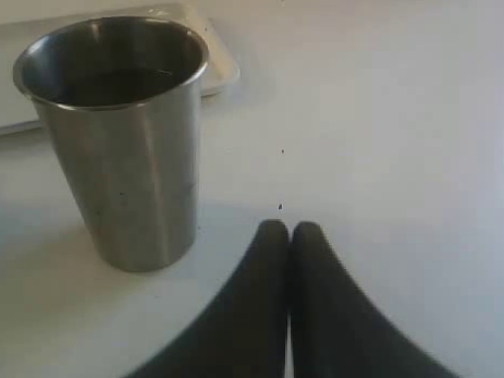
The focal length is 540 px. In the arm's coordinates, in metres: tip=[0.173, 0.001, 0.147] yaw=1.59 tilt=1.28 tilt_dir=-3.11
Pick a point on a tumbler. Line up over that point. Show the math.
Tumbler: pixel (117, 139)
Spot straight below the gripper: below the image
Offset right in the image ≈ -0.075 m
Offset up in the image ≈ 0.111 m
Image right, in the arm's axes = (cos(yaw), sin(yaw)) = (cos(1.59), sin(1.59)) = (-0.019, 1.000)
Image up, in the arm's axes = (-sin(yaw), cos(yaw)) = (-1.000, -0.019)
Move = offset right · image right + offset up · image up = -0.075 · (-0.019, 1.000) + 0.111 · (-1.000, -0.019) = (-0.110, -0.077) m
Goal = tip + move = (0.173, 0.001) + (-0.110, -0.077) = (0.063, -0.076) m
Length of the move = √((-0.110)² + (-0.077)²) = 0.134 m
Already lined up (within 0.02 m)? 0.134 ≥ 0.02, so no
